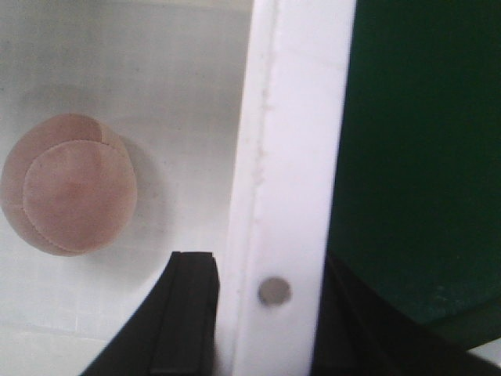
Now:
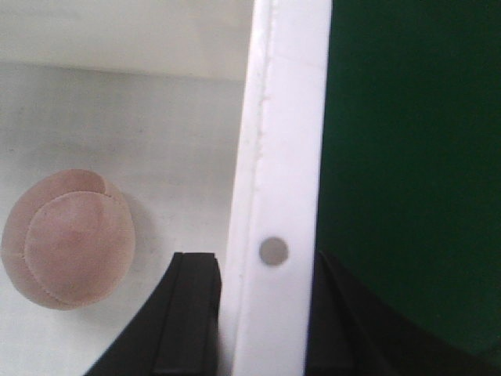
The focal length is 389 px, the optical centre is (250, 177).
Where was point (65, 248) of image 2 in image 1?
[64, 200]
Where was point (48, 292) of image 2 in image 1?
[51, 242]
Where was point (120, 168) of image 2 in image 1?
[118, 110]
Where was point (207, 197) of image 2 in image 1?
[210, 142]
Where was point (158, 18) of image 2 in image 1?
out of view
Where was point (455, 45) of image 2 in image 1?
out of view
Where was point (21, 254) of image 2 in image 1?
[20, 205]
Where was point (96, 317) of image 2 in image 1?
[103, 259]
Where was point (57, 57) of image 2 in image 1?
out of view
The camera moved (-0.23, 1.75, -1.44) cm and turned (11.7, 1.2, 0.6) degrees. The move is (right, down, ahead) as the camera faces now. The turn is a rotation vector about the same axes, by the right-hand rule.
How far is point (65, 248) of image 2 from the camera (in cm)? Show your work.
Same point in image 1: (64, 200)
Lens distortion: small
Corrected for the turn = (64, 200) rotated by (-11.7, -1.2, -0.6) degrees = (48, 285)
Disparity in y = 285 − 248 = 37 px
Pixels from centre = 285 − 177 = 108 px
Depth = (focal length × move down − pixels from centre × move ahead) / disparity = (389 × 1.75 − 108 × (-1.44)) / 37 = (680.75 − (-155.52)) / 37 = 836.27 / 37 = 22.6 cm
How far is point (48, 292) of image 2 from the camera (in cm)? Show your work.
Same point in image 1: (51, 242)
Lens distortion: small
Corrected for the turn = (51, 242) rotated by (-11.7, -1.2, -0.6) degrees = (30, 331)
Disparity in y = 331 − 292 = 39 px
Pixels from centre = 331 − 177 = 154 px
Depth = (focal length × move down − pixels from centre × move ahead) / disparity = (389 × 1.75 − 154 × (-1.44)) / 39 = (680.75 − (-221.76)) / 39 = 902.51 / 39 = 23.1 cm
